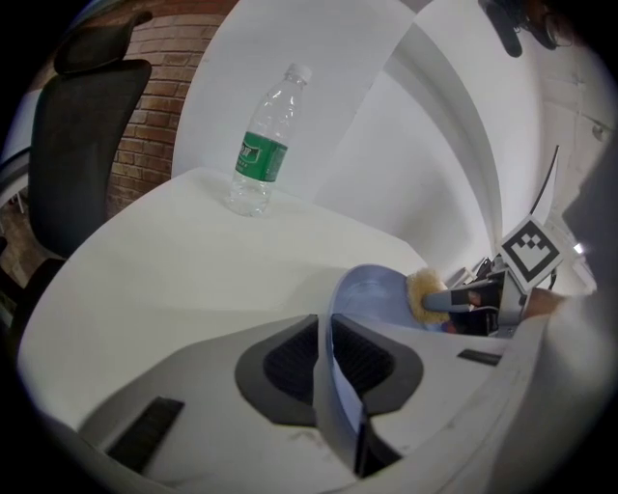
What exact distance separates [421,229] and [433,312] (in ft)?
2.925

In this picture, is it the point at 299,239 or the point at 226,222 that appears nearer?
the point at 226,222

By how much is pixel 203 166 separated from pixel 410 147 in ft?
2.664

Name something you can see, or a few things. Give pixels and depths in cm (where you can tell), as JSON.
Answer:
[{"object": "blue plate", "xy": [372, 289], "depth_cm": 19.5}, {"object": "black office chair", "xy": [82, 145]}]

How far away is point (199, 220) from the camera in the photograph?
16.3cm

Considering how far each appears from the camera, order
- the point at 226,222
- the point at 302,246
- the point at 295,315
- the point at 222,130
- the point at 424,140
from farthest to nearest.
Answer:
the point at 424,140 > the point at 222,130 > the point at 302,246 > the point at 226,222 > the point at 295,315

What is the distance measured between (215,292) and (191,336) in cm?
4.2

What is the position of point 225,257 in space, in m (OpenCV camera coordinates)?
(-0.097, 0.015, 0.145)

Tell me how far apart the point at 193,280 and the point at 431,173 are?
0.990m

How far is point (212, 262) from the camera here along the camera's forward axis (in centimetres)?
13.1

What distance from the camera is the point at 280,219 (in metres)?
0.263

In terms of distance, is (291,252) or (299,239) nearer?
(291,252)

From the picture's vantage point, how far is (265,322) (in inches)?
4.44

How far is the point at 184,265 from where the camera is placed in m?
0.112

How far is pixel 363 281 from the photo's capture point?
189 millimetres

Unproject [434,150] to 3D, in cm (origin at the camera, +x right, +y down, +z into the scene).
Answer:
(61.4, -47.9, 53.9)

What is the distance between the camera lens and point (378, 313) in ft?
0.586

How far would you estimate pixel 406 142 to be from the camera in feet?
1.679
